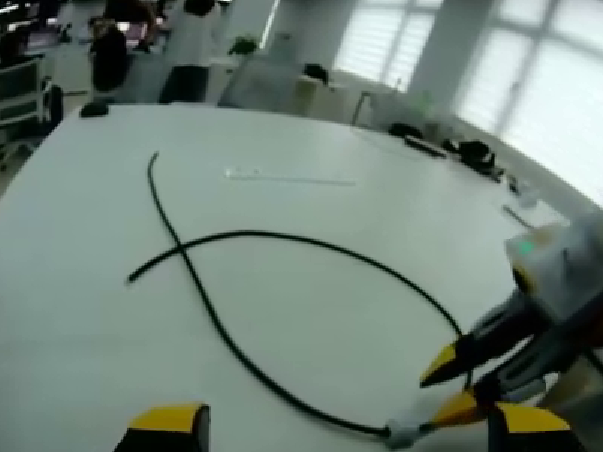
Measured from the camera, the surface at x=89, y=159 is 53 centimeters away.
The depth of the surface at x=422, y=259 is 50 centimeters.
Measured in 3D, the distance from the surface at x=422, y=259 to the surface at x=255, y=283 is 29 centimeters.
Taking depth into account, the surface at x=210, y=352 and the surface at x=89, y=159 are 51 centimeters apart.
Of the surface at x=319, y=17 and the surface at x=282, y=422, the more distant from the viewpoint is the surface at x=319, y=17.
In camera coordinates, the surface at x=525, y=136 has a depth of 199 centimeters.
